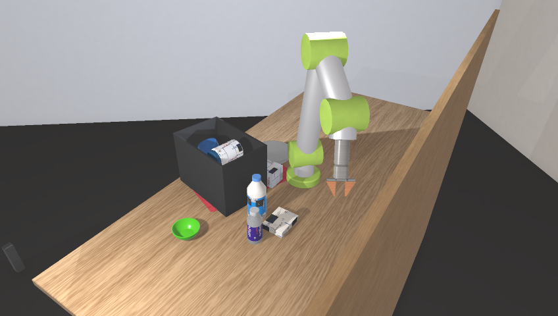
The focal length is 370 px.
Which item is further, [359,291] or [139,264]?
[139,264]

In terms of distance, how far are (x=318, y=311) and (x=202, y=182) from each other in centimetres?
101.6

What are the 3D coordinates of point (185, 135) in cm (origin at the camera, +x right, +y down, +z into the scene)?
(-35.7, -8.4, 140.4)

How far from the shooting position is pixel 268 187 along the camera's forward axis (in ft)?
4.767

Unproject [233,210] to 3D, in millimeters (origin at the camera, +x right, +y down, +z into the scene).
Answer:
(-163, 192, 1329)

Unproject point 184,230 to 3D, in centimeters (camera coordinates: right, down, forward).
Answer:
(-32.1, 24.7, 124.7)

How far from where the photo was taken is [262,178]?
53.92 inches

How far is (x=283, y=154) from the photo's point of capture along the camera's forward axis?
1641 millimetres

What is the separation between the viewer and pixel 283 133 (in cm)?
182.2

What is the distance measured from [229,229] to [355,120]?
0.567m

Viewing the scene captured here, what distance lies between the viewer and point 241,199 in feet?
4.373

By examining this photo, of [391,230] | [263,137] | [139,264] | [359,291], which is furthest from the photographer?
[263,137]

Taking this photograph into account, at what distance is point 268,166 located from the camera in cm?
145.1

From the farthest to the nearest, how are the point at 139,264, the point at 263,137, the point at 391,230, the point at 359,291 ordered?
the point at 263,137
the point at 139,264
the point at 391,230
the point at 359,291

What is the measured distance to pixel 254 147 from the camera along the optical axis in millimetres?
1358

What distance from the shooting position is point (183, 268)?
1119mm

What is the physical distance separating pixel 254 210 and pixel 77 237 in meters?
1.822

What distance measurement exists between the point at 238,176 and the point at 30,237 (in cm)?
194.3

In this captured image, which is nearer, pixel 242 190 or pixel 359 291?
pixel 359 291

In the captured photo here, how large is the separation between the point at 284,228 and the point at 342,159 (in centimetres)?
32.8

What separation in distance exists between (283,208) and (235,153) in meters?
0.270
